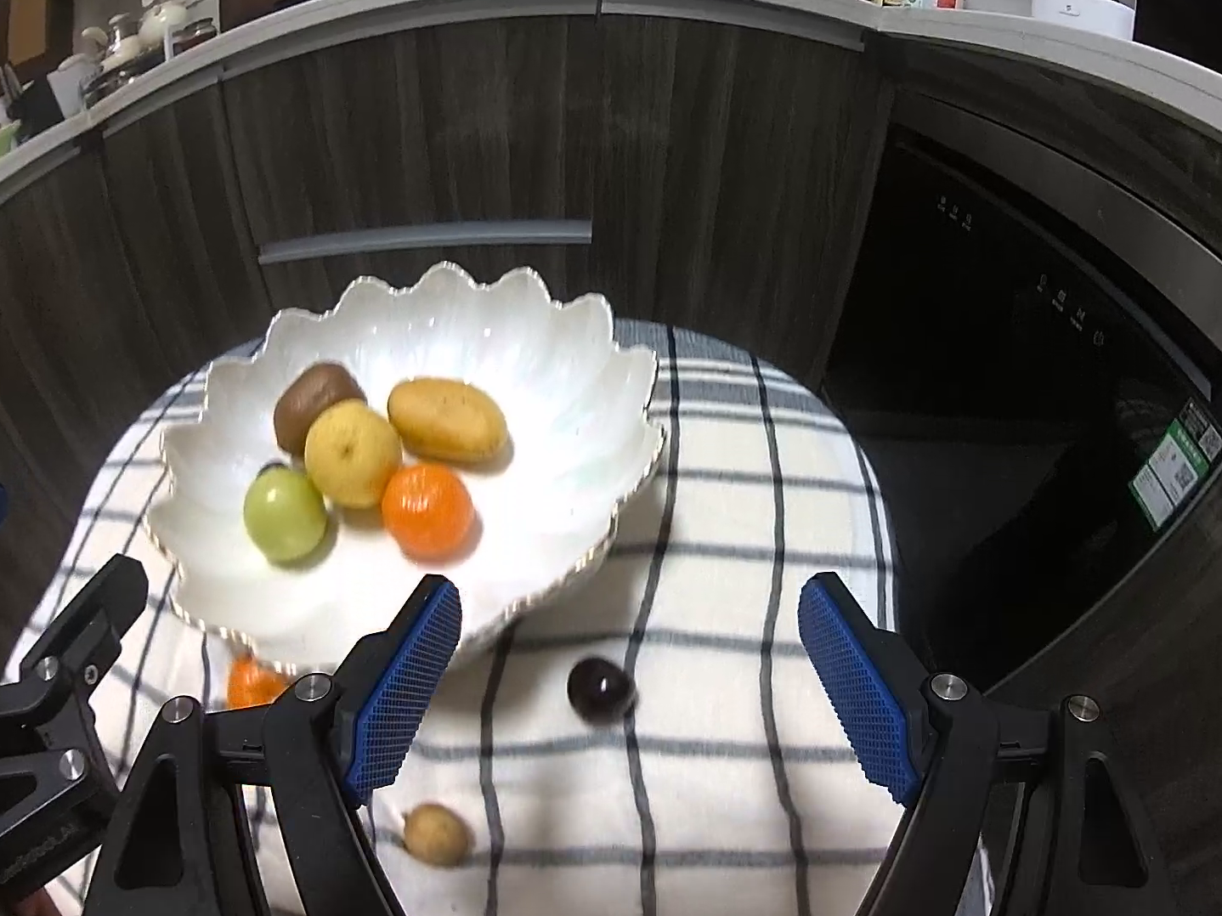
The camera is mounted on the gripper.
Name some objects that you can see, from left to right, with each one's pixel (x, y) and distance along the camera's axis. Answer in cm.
orange tangerine: [249, 683], 15.9 cm
green round fruit: [285, 515], 22.0 cm
brown kiwi: [323, 385], 26.8 cm
yellow pear: [352, 451], 22.8 cm
orange tangerine: [427, 508], 23.3 cm
white scalloped bowl: [574, 402], 31.1 cm
dark purple round fruit: [598, 689], 19.3 cm

